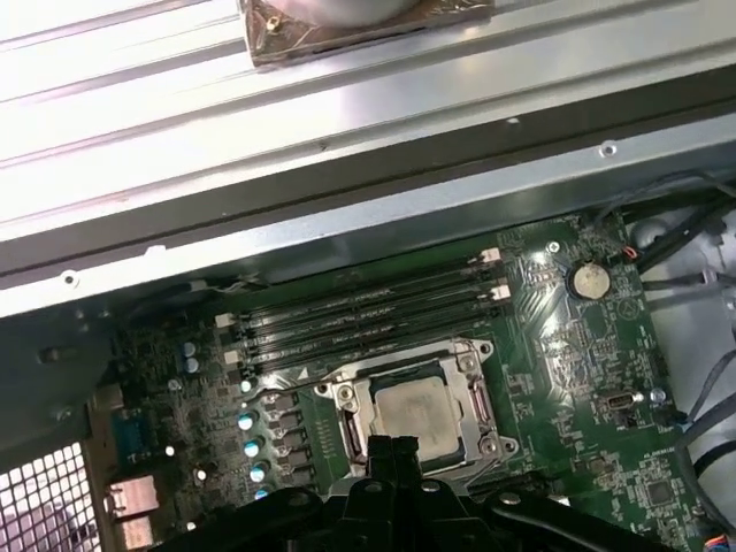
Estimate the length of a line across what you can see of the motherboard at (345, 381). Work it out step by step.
Physical span ≈ 30.2 cm
Opposite edges: (117, 381), (667, 382)
Span in pixels = sqrt((667 - 117)^2 + (382 - 381)^2) = 550 px
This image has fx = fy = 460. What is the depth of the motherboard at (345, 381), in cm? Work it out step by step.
Depth = focal length * physical span / span in pixels = 460 * 30.2 / 550 = 25.3 cm
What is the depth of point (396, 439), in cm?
15.0
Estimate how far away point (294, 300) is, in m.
0.259
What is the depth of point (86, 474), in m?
0.220
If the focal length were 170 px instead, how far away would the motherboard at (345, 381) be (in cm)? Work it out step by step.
Depth = focal length * physical span / span in pixels = 170 * 30.2 / 550 = 9.3 cm
